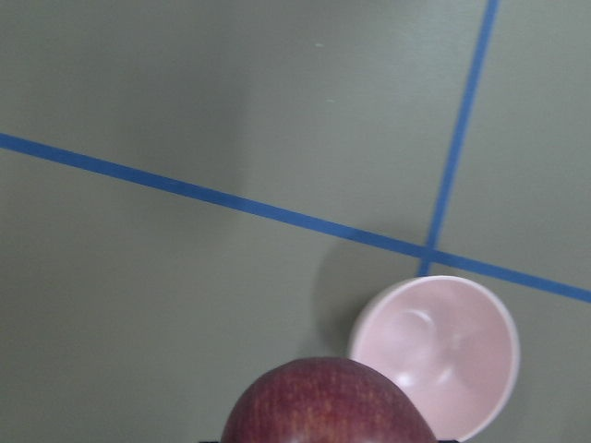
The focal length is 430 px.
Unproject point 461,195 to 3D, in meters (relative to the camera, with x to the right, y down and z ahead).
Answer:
(0.137, -0.023, 0.355)

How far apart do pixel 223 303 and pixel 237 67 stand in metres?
0.181

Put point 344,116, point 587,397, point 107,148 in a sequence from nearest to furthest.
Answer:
point 107,148
point 344,116
point 587,397

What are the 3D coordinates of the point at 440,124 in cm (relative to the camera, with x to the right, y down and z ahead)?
(11.9, -8.1, 35.0)

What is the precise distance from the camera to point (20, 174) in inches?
12.23

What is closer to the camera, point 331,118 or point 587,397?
point 331,118

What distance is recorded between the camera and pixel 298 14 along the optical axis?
33.2 centimetres

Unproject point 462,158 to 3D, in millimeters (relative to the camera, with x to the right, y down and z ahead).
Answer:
(138, -54, 354)

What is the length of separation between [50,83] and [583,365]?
49.3cm

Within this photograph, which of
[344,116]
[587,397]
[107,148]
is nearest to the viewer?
[107,148]

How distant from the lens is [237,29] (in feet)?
1.071

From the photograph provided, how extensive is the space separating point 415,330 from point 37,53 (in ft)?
1.157

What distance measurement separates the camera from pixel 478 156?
356mm

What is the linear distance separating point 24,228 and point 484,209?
359 mm

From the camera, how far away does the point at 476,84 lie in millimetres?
353

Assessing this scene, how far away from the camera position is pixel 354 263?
34.5 centimetres

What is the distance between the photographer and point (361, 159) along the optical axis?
1.125ft

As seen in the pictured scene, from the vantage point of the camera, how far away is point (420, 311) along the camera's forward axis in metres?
0.339

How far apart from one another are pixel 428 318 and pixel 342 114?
0.176 m

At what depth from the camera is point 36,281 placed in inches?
12.38

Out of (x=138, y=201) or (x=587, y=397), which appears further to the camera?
(x=587, y=397)

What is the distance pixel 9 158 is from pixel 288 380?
0.921 feet

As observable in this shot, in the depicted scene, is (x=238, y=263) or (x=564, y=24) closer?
(x=238, y=263)
